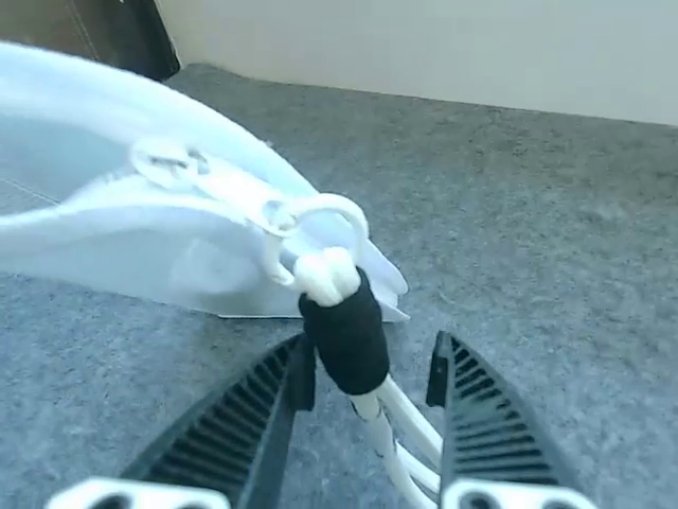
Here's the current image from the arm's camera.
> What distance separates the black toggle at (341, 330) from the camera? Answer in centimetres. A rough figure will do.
11 centimetres or so.
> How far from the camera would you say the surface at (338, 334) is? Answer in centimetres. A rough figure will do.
I'd say 12 centimetres.
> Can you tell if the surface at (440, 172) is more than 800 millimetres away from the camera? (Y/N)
N
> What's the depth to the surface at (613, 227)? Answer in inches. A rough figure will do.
It's roughly 11 inches from the lens.
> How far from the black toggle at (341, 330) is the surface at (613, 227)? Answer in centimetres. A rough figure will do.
~24 centimetres
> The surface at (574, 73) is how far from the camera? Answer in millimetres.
The depth is 392 millimetres.
